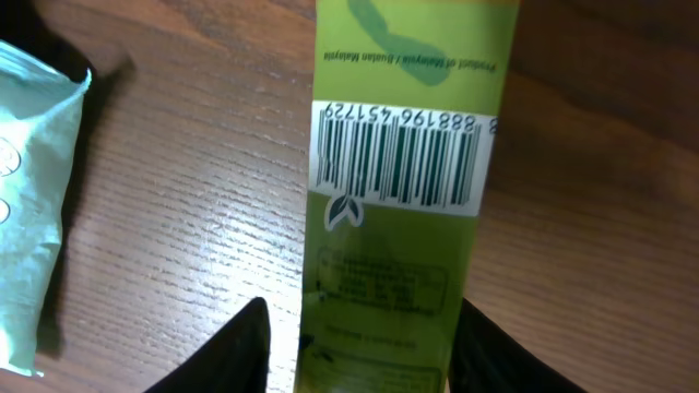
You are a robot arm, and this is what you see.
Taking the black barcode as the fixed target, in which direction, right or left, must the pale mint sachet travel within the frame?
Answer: right
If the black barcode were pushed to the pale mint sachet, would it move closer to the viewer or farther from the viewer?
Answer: farther
